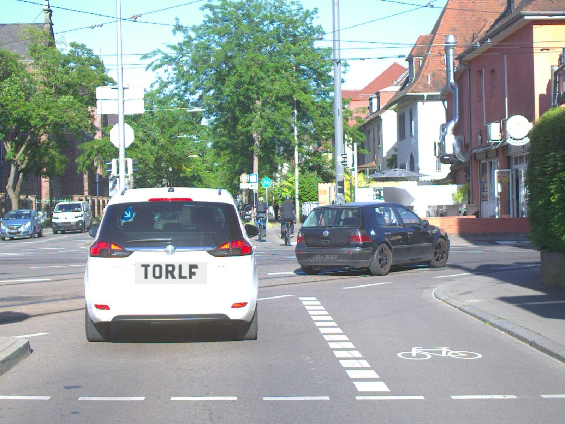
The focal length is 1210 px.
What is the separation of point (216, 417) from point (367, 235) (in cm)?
1396

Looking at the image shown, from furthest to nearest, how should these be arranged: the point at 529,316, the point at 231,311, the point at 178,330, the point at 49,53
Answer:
the point at 49,53 > the point at 529,316 > the point at 178,330 > the point at 231,311

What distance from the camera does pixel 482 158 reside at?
5318cm

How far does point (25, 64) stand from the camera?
79.5 meters

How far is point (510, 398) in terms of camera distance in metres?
9.26

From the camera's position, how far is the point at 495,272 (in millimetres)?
22867

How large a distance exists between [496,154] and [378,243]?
1157 inches

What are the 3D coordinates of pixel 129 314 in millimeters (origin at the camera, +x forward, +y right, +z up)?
(11675, -1480, -985)

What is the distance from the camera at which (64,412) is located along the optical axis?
8604 millimetres

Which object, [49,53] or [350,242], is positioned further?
[49,53]

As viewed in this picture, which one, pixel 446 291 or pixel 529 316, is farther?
pixel 446 291

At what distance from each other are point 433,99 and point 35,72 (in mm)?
26755

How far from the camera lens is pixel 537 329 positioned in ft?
43.2

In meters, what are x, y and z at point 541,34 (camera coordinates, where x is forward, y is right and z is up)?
(41.88, 8.94, 6.07)

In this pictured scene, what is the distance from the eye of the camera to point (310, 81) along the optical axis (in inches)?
3075

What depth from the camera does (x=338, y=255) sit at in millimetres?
22408

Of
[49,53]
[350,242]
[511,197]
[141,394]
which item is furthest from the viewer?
[49,53]

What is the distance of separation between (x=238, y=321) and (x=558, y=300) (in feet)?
19.9

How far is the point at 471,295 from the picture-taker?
17838 mm

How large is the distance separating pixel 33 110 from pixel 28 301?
202ft

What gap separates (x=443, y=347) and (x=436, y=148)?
186 ft

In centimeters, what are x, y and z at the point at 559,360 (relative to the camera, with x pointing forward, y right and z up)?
(1128, 257, -137)
